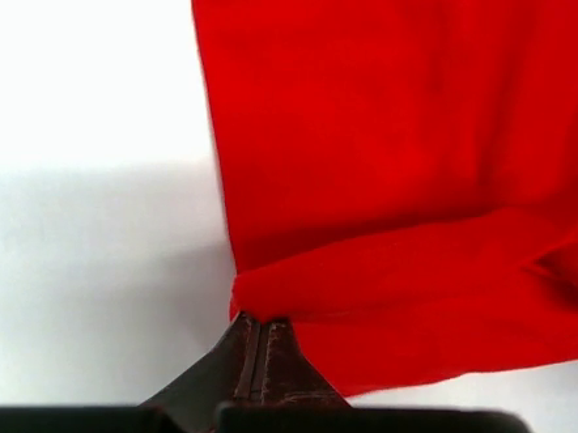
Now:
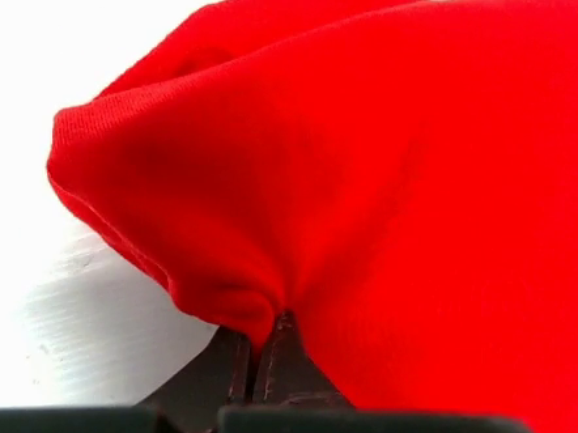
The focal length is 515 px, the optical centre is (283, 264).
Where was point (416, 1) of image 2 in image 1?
out of view
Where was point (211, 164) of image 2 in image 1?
out of view
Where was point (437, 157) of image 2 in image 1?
out of view
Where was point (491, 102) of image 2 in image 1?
out of view
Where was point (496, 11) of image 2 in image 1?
out of view
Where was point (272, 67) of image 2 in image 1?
out of view
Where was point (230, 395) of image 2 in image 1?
on the gripper
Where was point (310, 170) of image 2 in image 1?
out of view
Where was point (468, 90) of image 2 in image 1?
out of view
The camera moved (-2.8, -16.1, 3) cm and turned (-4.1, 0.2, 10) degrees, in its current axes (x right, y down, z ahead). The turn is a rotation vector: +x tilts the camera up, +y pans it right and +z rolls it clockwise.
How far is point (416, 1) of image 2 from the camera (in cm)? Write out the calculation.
Same point in image 1: out of view, so can't triangulate
Depth by eye ≈ 12.5 cm
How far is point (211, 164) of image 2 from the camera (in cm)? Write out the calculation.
Same point in image 1: out of view, so can't triangulate
Depth by eye ≈ 10.6 cm
